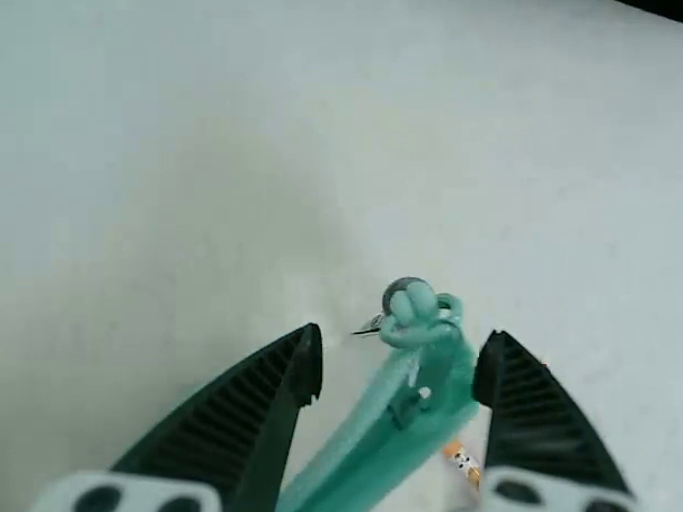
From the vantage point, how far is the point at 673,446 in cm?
27.8

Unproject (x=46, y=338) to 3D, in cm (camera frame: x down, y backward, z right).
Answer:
(5.2, -32.0, -18.6)

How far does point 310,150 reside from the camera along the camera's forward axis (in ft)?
1.075

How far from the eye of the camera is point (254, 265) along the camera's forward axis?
31.5 centimetres

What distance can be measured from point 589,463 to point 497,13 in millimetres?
321

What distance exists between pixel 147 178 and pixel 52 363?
0.131 m

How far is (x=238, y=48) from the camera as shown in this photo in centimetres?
34.7

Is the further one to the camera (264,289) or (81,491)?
(264,289)

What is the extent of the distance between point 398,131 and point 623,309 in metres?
0.173

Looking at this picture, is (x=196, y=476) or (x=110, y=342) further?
(x=110, y=342)

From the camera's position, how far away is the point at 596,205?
0.305 m

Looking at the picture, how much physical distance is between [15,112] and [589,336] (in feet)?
1.333

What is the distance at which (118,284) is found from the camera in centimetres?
32.2

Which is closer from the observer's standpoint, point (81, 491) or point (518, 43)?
point (81, 491)

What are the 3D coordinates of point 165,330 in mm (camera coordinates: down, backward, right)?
(46, -313, -109)

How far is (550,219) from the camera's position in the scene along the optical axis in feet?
1.004

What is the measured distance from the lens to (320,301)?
1.007 feet

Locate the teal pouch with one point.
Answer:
(370, 461)
